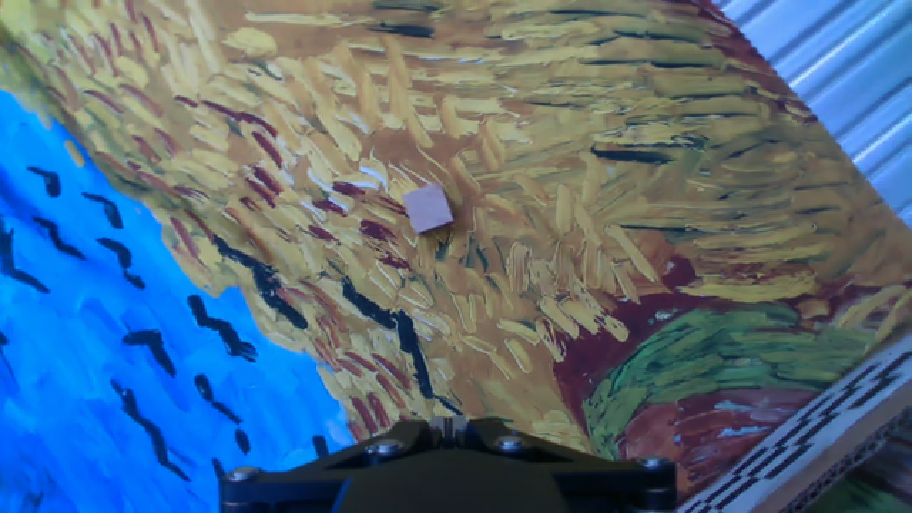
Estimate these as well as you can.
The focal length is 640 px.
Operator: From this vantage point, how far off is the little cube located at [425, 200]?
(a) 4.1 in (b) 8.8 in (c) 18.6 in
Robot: c
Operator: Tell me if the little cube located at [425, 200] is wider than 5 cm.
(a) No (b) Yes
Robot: a
